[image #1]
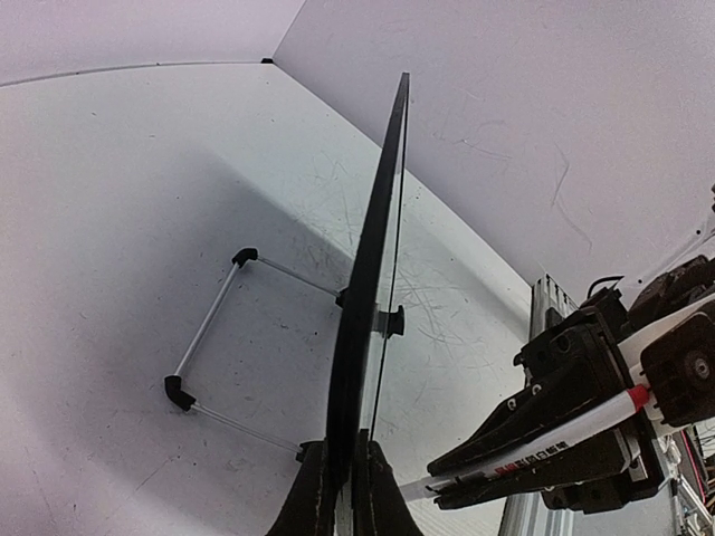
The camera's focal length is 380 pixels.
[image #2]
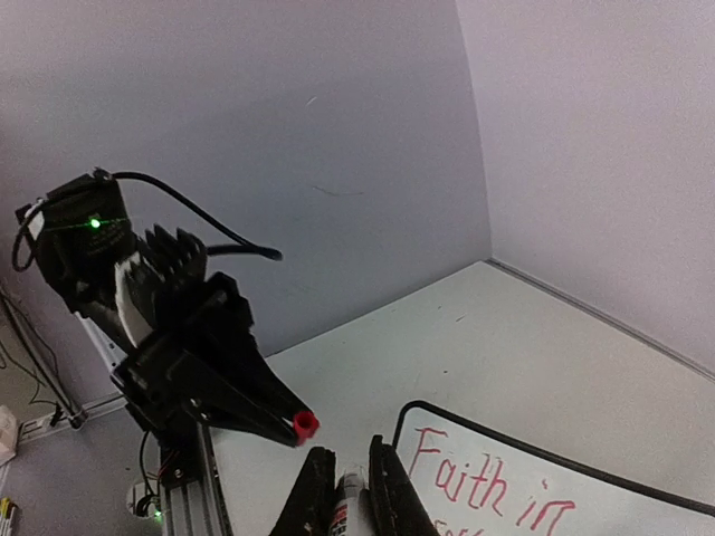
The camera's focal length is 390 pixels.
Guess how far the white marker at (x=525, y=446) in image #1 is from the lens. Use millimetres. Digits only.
127

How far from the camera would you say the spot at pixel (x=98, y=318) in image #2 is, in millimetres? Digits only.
223

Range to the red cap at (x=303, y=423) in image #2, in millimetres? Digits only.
195

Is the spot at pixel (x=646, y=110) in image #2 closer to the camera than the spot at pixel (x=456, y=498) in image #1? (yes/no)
No

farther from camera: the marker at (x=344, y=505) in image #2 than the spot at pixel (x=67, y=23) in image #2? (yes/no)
No

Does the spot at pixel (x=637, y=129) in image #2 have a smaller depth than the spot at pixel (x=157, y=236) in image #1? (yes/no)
No

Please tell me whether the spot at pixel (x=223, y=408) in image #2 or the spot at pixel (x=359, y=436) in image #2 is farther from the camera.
spot at pixel (x=359, y=436) in image #2

